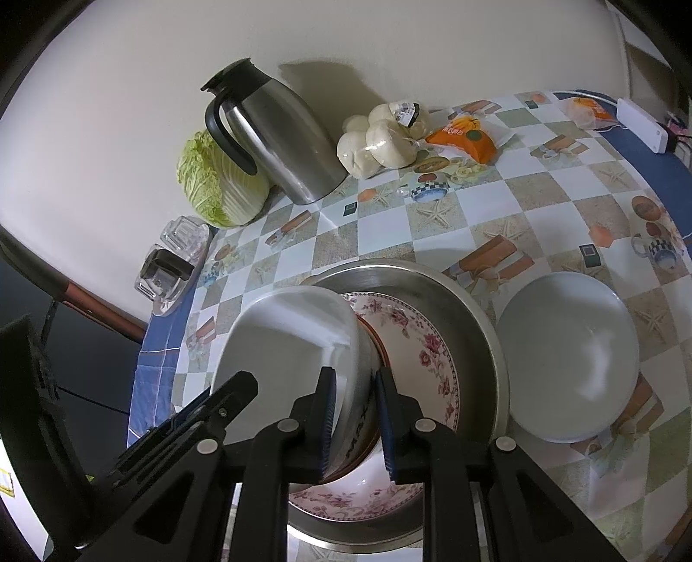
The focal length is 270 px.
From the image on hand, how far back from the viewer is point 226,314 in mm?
403

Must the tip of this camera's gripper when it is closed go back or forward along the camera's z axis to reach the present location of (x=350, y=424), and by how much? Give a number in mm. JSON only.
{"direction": "back", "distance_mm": 26}

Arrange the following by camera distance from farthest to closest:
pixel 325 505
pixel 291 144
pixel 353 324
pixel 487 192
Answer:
pixel 291 144, pixel 487 192, pixel 325 505, pixel 353 324

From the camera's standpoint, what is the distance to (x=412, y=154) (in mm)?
334

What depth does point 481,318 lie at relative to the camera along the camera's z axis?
0.523ft

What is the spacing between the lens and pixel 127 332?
115.5 cm

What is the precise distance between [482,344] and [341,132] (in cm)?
46.6

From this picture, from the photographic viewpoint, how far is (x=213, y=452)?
6.1cm

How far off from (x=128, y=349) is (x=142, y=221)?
0.96m

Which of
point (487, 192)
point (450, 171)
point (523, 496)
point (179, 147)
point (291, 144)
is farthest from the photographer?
point (179, 147)

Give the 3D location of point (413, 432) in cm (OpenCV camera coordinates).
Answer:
(1.9, 3.9, 7.3)

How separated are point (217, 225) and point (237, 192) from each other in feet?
0.28

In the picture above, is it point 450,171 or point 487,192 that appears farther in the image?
point 450,171

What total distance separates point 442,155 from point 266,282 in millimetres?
326

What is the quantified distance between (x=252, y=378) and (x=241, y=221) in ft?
1.40

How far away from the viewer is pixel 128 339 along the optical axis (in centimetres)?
115.5

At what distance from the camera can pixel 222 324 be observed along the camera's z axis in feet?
1.31

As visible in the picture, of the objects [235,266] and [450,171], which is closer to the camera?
[450,171]

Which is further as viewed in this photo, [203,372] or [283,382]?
[203,372]

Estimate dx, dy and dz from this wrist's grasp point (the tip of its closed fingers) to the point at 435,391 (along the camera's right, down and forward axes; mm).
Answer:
(58, 24, 43)

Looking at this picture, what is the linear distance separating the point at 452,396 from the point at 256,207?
478mm

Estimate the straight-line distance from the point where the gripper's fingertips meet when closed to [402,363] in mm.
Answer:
81

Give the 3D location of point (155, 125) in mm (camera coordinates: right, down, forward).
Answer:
(-433, -399, 365)

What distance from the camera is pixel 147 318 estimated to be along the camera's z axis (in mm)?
1204

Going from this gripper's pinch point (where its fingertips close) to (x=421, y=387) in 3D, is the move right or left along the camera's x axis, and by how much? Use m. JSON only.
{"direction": "right", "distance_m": 0.050}

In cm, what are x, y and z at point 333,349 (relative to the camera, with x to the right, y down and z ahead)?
(-1.2, 3.0, 17.7)

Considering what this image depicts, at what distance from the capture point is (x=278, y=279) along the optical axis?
0.37 metres
